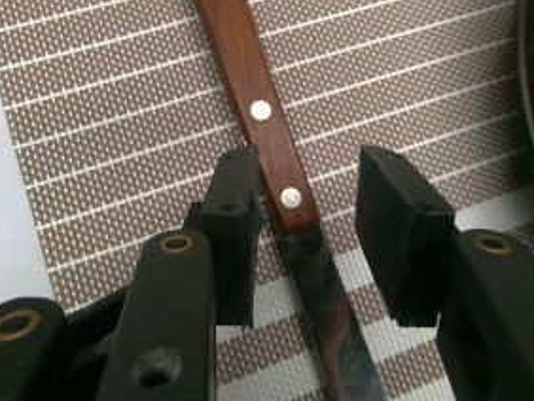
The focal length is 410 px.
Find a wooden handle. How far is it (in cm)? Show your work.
Location: (250, 95)
Opposite edges: (227, 93), (270, 77)
Size in the image = √((270 − 227)² + (93 − 77)²) = 46 px
Actual size ≈ 1.4 cm
Distance from the camera = focal length × actual size ÷ size in the image = 410 × 1.4 ÷ 46 = 12.5 cm
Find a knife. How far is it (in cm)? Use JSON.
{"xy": [341, 348], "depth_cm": 10.8}
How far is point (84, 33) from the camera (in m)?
0.132
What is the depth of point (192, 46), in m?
0.134
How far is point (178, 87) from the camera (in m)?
0.132
